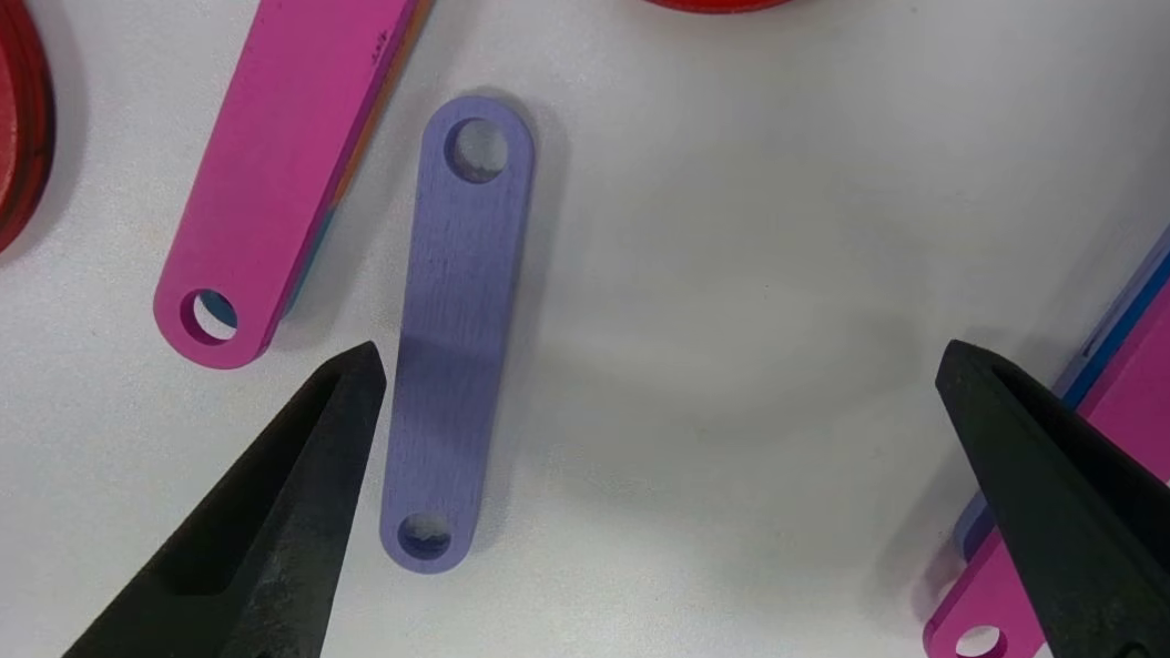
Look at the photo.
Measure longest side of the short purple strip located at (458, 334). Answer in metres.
My estimate is 0.088 m.
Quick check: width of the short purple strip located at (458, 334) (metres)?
Best guess: 0.019 m.
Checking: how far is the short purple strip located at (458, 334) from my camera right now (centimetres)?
The depth is 12.6 cm.
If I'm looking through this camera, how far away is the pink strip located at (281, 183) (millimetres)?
It's 116 mm away.
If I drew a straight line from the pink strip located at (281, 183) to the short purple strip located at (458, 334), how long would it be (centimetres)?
That's roughly 3.7 cm.
